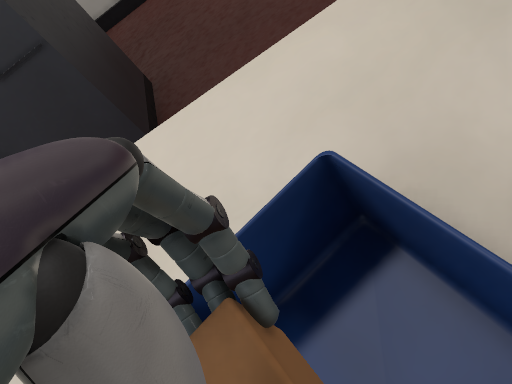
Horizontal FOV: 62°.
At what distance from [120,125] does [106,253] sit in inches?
77.33

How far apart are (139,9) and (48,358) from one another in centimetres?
393.0

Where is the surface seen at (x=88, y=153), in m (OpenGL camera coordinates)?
(-0.042, 0.010, -0.105)

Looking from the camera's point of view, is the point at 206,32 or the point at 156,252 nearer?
the point at 156,252

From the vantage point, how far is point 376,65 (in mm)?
442

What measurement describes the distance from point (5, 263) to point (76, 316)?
0.62 inches

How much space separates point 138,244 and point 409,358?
184 mm

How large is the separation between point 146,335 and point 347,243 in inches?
10.53

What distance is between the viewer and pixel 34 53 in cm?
164.0

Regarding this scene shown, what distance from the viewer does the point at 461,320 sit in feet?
0.852

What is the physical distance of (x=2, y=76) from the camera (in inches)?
65.12

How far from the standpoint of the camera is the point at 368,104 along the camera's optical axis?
415mm

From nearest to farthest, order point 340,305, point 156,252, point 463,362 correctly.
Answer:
point 463,362 < point 340,305 < point 156,252

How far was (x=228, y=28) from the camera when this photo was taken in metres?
2.454

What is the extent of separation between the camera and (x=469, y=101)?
0.355 metres

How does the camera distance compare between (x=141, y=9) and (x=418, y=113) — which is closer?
(x=418, y=113)

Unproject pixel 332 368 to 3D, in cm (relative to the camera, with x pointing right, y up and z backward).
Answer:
(5.1, -11.9, -28.4)

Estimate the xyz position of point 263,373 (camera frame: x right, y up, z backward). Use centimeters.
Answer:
(0.3, -6.7, -15.6)

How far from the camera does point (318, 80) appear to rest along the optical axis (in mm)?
478

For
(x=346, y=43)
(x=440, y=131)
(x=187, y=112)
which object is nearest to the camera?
(x=440, y=131)

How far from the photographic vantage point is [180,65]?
2.507 m

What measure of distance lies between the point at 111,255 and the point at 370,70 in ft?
1.348

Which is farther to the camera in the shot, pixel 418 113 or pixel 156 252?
pixel 156 252
